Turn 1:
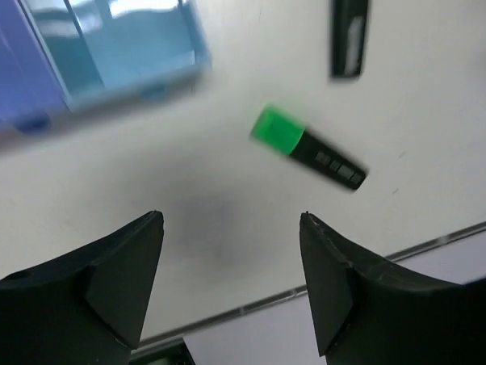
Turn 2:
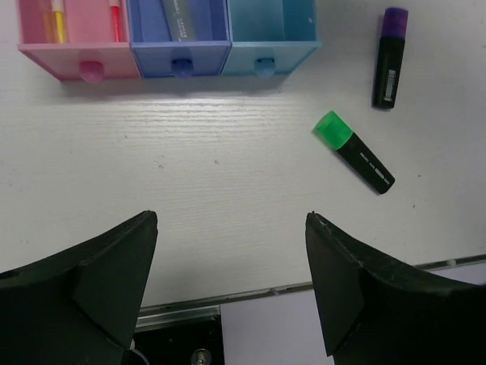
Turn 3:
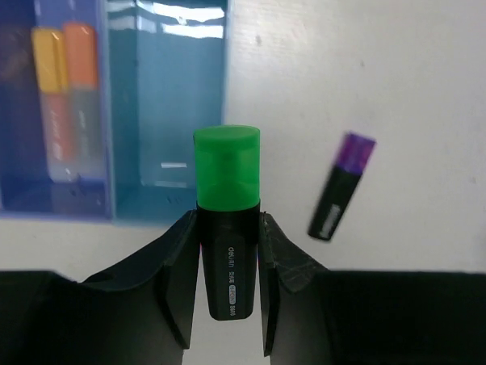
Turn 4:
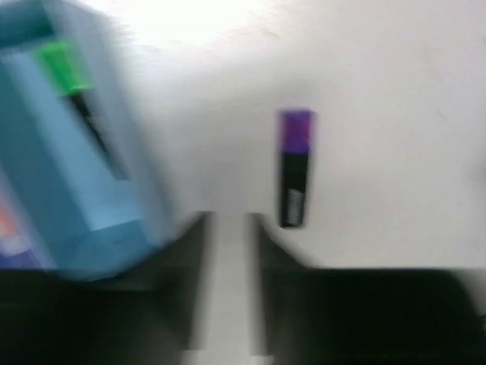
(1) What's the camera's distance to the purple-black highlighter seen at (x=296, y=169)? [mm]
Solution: Around 260 millimeters.
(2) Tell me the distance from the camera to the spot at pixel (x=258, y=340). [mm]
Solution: It's roughly 345 millimeters from the lens.
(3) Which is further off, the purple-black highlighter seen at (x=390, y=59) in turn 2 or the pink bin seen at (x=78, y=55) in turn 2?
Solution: The purple-black highlighter lies farther out.
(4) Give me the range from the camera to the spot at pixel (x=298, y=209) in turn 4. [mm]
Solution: I'd estimate 276 millimeters.
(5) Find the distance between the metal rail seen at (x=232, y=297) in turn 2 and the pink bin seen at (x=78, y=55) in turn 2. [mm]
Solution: Estimated: 253 millimeters.
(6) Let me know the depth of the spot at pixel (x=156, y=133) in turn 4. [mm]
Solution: The spot at pixel (x=156, y=133) in turn 4 sits about 252 millimeters away.
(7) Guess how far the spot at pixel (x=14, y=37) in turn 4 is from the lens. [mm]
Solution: About 206 millimeters.
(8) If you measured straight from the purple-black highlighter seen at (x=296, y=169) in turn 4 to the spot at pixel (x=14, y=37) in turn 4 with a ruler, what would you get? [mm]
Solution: Somewhere around 218 millimeters.
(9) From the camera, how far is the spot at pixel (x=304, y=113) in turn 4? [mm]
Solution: 247 millimeters from the camera.
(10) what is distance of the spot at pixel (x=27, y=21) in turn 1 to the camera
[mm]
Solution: 142 millimeters, roughly.
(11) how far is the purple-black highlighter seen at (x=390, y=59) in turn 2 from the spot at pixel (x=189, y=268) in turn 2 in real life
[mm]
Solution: I'd say 299 millimeters.
